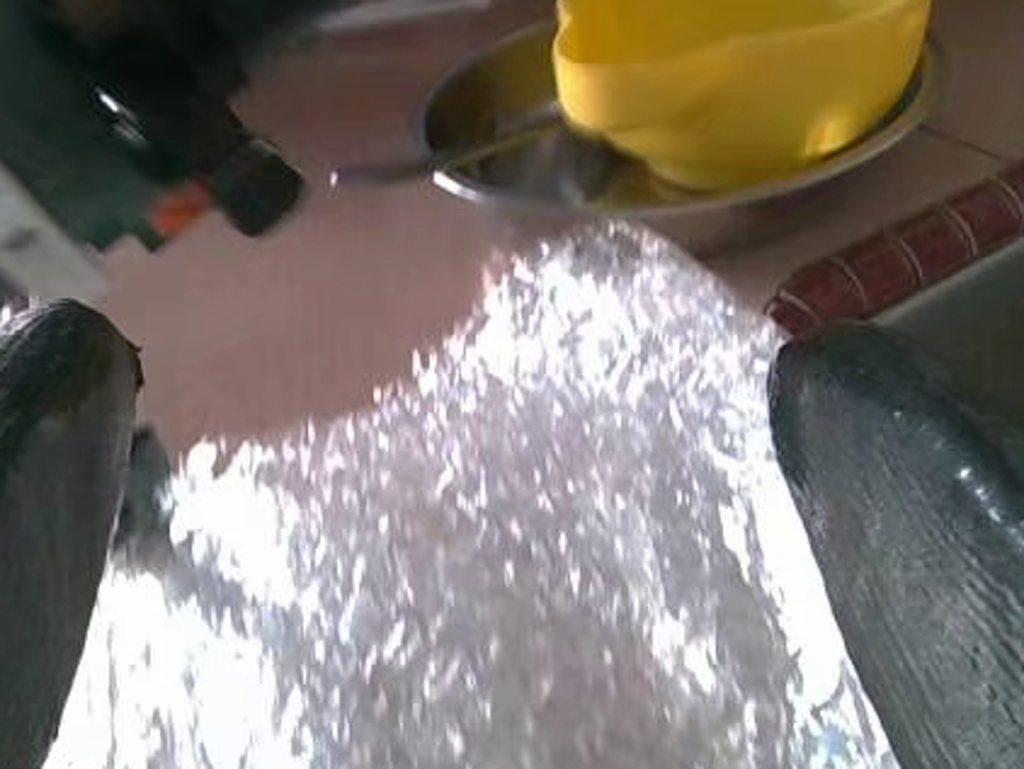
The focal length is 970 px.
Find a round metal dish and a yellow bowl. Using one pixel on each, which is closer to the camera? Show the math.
Round metal dish: at (501, 93), depth ≈ 35.5 cm
Yellow bowl: at (734, 54), depth ≈ 25.7 cm
Comparison: 25.7 < 35.5
Closer: yellow bowl
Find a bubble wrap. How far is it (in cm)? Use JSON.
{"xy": [484, 644], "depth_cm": 16.5}
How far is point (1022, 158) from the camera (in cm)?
28.1
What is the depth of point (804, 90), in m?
0.26
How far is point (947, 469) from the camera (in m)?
0.07
